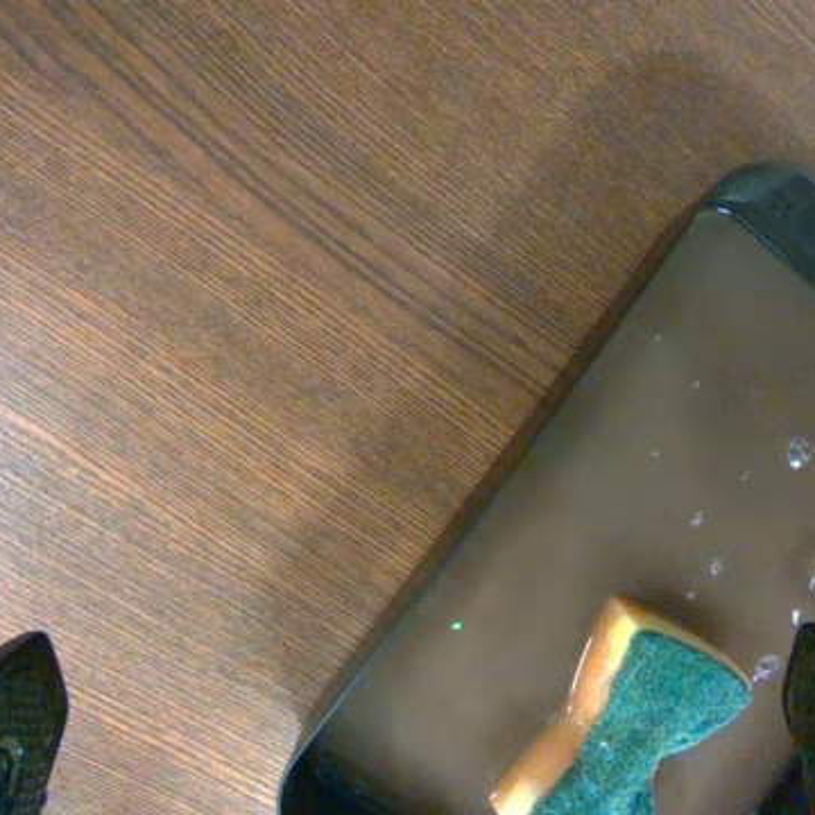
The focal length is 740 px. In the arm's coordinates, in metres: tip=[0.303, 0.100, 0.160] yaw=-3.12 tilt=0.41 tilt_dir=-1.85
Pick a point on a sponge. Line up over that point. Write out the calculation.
Sponge: pixel (662, 689)
Going straight down, the gripper lands at: (367, 472)
Error right in the image ≈ 0.100 m
Error up in the image ≈ -0.072 m
Image right, in the arm's axes = (cos(yaw), sin(yaw)) = (cos(-3.12), sin(-3.12)) = (-1.000, -0.022)
Image up, in the arm's axes = (-sin(yaw), cos(yaw)) = (0.022, -1.000)
Move = error right × image right + error up × image up = 0.100 × (-1.000, -0.022) + (-0.072) × (0.022, -1.000) = (-0.102, 0.070) m
Goal = tip + move = (0.303, 0.100) + (-0.102, 0.070) = (0.201, 0.170) m
Distance to move = √((-0.102)² + 0.070²) = 0.124 m
Lined up before the move (within 0.02 m)? 0.124 ≥ 0.02, so no
